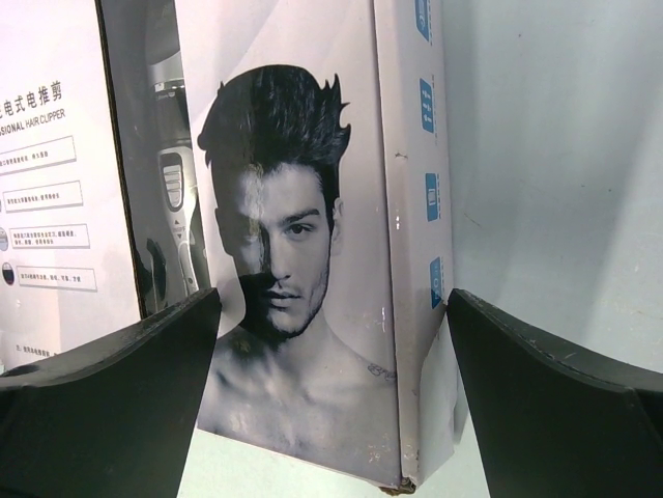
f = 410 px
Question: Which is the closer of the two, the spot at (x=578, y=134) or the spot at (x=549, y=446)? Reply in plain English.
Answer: The spot at (x=549, y=446), by the look of it.

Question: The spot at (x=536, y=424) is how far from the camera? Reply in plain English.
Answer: That's 84 mm.

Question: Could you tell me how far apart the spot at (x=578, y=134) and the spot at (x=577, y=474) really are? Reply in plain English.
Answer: Just about 116 mm.

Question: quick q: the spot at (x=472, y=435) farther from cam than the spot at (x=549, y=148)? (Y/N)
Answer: Y.

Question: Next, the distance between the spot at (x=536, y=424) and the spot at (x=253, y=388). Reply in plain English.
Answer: Around 97 mm.

